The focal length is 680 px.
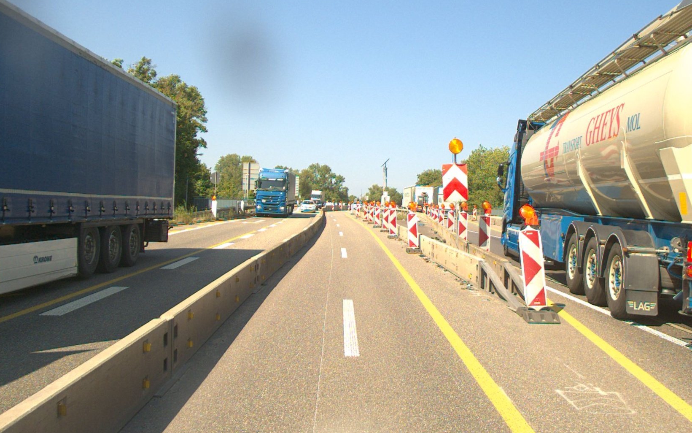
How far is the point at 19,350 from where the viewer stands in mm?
7144

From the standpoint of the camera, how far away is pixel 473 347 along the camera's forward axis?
7.31 metres

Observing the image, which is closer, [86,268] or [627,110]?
[627,110]

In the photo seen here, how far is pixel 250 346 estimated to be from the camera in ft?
24.1

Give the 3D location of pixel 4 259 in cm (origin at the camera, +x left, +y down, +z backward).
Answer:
(494, 59, -1006)

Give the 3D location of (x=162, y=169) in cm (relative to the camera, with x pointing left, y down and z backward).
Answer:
(460, -113, -1723)

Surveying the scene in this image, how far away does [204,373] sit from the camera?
6.17 m

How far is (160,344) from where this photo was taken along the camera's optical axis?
17.7ft

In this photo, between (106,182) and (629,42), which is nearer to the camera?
(629,42)

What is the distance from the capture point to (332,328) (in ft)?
27.6

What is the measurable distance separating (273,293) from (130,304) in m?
2.41

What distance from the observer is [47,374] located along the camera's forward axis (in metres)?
6.07

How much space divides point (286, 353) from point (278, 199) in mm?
50898

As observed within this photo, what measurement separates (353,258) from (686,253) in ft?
39.0

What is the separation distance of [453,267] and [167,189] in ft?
25.2

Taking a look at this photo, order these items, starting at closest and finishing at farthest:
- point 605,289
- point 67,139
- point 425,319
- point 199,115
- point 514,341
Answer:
point 514,341
point 425,319
point 605,289
point 67,139
point 199,115

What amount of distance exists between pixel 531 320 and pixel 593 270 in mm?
2277

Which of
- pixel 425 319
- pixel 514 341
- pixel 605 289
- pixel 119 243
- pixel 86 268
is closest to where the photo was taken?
pixel 514 341

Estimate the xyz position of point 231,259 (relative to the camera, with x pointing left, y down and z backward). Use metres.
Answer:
(2.95, 1.06, -17.78)

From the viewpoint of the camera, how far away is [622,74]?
11.3 metres

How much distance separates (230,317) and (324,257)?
1055cm

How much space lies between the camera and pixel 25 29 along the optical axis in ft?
31.9
